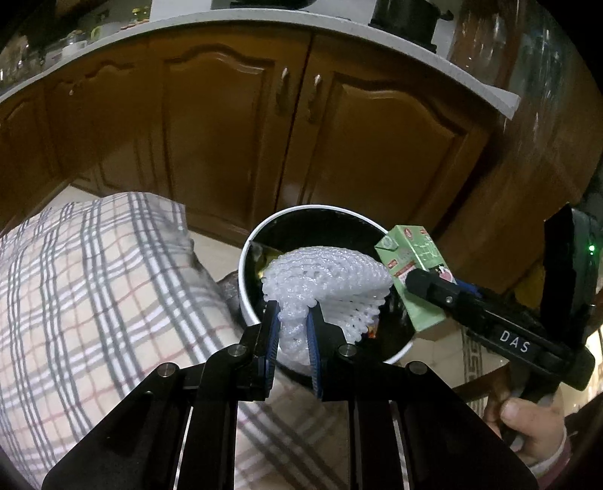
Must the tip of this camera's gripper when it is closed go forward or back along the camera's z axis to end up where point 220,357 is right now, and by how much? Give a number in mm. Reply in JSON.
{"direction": "back", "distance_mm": 58}

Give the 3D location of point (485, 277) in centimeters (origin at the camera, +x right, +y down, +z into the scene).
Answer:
(56.9, 8.4, 49.7)

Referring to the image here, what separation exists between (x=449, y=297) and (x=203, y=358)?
0.188m

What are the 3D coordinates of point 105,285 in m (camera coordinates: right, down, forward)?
(-0.190, 0.038, 0.181)

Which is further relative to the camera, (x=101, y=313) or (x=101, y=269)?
(x=101, y=269)

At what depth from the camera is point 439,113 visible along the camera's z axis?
36.4 centimetres

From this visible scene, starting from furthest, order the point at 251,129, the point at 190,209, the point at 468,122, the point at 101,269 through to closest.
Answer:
the point at 190,209
the point at 251,129
the point at 468,122
the point at 101,269

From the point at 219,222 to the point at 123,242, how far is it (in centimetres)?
57.9

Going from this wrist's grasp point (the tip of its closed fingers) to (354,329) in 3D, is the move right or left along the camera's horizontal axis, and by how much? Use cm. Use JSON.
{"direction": "right", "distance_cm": 4.6}

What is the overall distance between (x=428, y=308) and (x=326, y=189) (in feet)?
1.573

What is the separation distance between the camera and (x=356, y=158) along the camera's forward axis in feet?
1.660

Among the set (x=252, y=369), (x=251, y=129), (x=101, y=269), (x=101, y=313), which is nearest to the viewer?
(x=252, y=369)

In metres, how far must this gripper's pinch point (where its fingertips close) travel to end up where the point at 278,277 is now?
0.019

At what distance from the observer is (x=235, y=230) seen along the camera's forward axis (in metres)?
0.794

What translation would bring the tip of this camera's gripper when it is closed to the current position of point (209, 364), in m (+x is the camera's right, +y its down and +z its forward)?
(-0.027, 0.004, -0.062)

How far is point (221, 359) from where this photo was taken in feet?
0.234

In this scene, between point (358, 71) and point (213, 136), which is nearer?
point (358, 71)

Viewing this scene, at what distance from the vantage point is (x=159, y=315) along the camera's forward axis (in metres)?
0.179

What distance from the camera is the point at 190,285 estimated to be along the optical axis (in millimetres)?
200

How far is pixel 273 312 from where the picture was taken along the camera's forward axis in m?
0.105

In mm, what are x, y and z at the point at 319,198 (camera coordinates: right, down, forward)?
(77, -136, 615)

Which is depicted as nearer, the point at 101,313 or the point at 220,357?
the point at 220,357

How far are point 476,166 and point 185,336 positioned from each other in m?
0.712

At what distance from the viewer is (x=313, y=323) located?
9.9cm

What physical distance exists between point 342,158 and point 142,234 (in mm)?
456

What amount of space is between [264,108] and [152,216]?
0.369 metres

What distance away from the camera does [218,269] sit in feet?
2.667
